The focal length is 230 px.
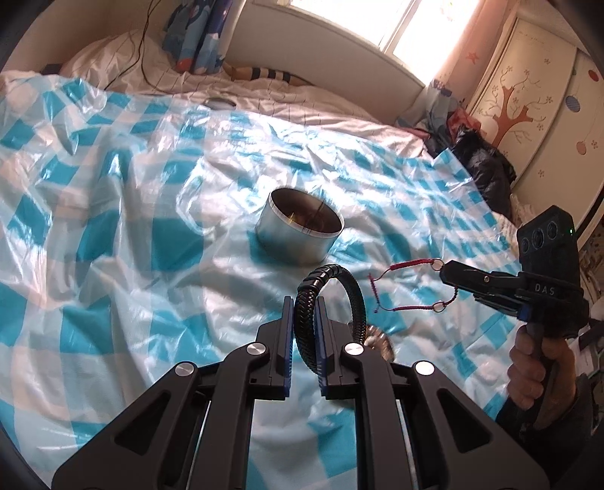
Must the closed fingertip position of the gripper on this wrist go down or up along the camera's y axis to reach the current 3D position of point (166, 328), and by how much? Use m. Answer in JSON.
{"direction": "down", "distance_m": 0.028}

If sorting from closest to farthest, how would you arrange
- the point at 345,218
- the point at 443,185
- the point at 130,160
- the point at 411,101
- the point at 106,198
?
the point at 106,198, the point at 130,160, the point at 345,218, the point at 443,185, the point at 411,101

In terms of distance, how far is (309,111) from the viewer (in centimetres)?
73.7

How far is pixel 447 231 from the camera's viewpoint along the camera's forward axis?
53.2cm

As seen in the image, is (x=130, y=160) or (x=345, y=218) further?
(x=345, y=218)

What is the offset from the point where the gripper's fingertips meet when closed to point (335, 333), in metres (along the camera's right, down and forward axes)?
(0.015, 0.001, -0.041)

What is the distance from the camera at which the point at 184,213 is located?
0.745 ft

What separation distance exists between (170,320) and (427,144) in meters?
1.29

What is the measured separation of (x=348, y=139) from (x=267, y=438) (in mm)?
713

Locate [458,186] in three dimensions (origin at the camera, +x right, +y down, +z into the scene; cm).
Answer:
(64.0, -24.4, 76.6)

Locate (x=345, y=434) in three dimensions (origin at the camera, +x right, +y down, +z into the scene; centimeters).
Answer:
(3.5, 14.9, 13.7)

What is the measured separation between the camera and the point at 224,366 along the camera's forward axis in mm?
68

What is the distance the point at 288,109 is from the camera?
0.69 meters

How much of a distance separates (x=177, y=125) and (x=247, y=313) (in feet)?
1.41

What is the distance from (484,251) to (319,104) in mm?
836

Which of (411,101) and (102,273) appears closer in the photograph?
(102,273)

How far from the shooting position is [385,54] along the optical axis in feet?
2.85

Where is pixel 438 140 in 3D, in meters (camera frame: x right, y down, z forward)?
(0.758, -0.580, 1.019)

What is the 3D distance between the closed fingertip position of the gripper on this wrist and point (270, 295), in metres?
0.09

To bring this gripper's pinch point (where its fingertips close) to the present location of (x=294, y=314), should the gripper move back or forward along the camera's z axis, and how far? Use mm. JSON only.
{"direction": "back", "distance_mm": 19}

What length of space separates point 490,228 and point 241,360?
95.0cm

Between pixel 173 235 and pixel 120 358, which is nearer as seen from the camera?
pixel 120 358

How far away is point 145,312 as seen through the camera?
0.15 m

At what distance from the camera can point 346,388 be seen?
6.5 centimetres

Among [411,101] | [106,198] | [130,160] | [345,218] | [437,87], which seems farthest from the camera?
[411,101]

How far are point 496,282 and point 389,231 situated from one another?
24.5cm

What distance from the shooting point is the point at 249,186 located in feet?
1.10
